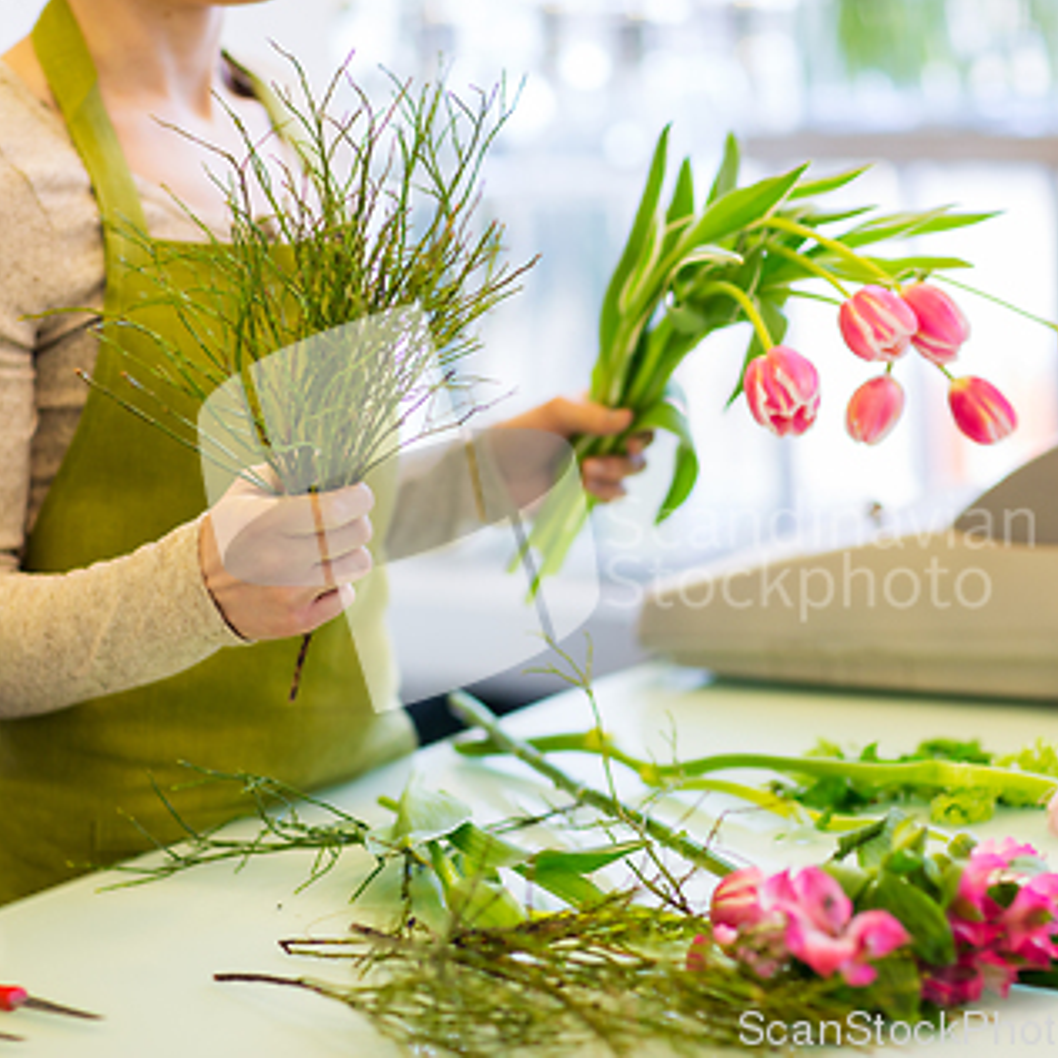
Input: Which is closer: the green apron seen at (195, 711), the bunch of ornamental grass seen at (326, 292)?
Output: the bunch of ornamental grass
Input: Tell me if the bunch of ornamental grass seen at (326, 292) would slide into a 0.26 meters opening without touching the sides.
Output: yes
